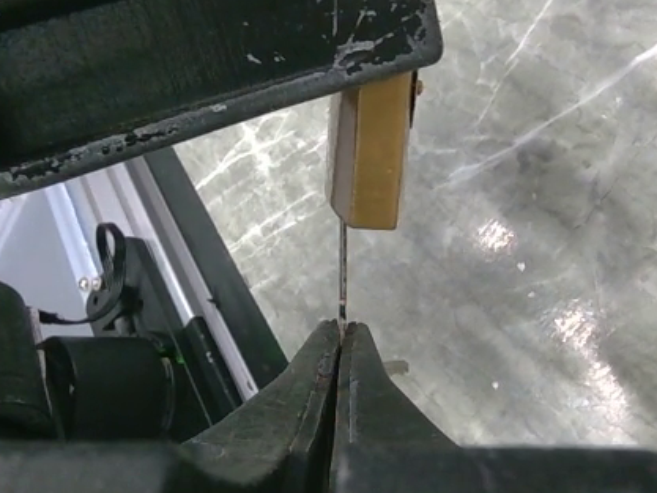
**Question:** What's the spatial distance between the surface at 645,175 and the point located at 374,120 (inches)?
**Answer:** In the real scene, the surface at 645,175 and the point located at 374,120 are separated by 5.1 inches, point to point.

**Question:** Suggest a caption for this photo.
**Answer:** Gripper tips close around a slender rod over a marbled grey floor.

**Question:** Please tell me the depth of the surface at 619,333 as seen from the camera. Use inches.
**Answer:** From the lens, the surface at 619,333 is about 7.7 inches away.

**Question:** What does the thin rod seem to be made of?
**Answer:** It seems to be made of metal.

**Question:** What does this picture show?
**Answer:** A dark gripper's pointed fingers meet at a thin metal rod extending from a yellowish-brown block, above a grey marbled surface with other equipment at the left.

